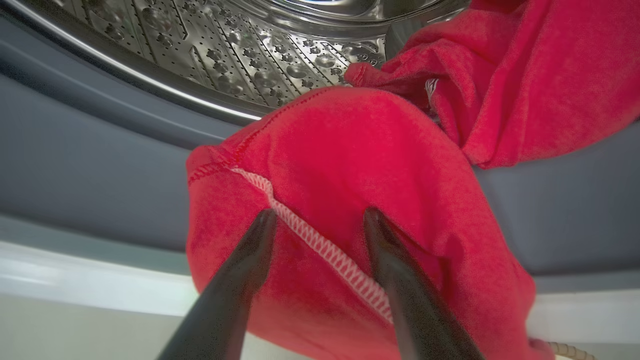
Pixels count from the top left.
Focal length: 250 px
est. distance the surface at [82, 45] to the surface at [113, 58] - 14 millimetres.
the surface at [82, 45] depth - 113 millimetres.
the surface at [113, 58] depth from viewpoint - 123 millimetres.
